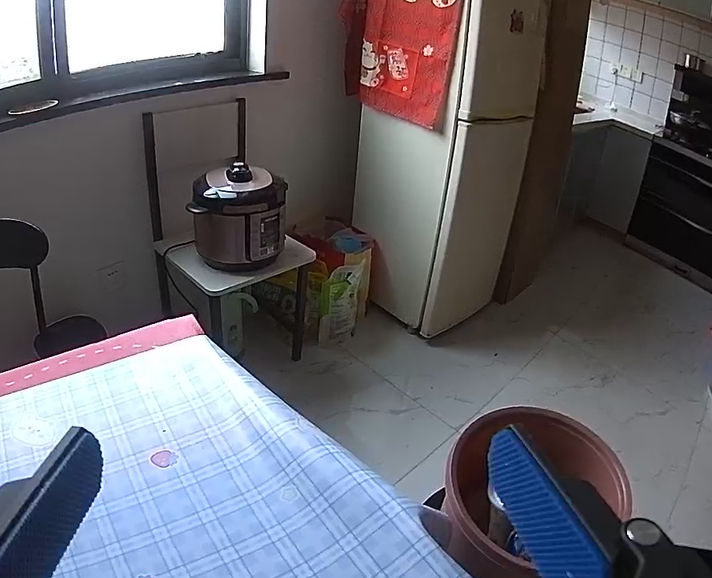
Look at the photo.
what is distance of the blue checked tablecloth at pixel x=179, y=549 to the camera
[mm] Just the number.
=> 391
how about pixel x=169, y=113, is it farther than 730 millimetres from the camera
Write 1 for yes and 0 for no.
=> 1
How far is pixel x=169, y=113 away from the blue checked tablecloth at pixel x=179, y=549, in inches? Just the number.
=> 51.6
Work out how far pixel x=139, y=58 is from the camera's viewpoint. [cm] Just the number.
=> 134.2
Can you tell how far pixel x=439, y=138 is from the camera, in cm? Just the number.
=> 152.5
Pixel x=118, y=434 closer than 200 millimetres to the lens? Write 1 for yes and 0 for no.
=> 0
